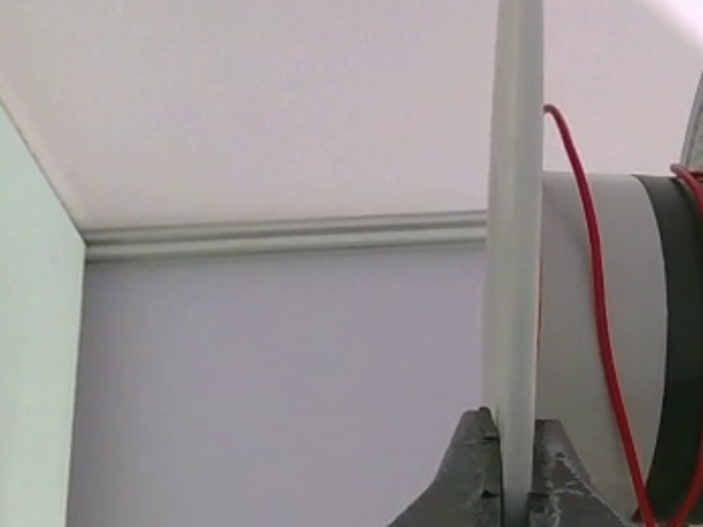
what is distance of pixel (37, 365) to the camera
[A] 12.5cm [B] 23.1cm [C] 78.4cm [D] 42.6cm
C
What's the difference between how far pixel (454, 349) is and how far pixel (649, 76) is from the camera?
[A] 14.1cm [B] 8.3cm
A
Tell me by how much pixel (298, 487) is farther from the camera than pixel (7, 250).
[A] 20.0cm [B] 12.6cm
B
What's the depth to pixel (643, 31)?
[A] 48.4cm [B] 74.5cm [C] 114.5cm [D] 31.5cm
B
